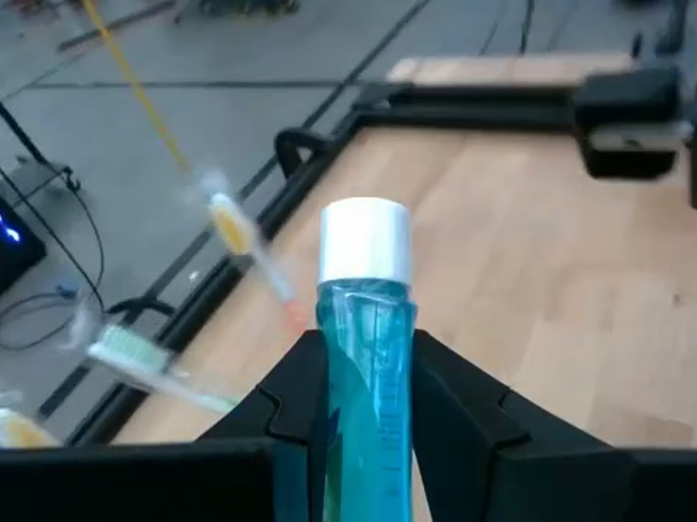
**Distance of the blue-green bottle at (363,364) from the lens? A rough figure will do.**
Approximately 4 in.

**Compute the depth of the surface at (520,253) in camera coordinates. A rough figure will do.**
Approximately 15 in.

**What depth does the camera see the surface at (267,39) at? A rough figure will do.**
Approximately 136 in.

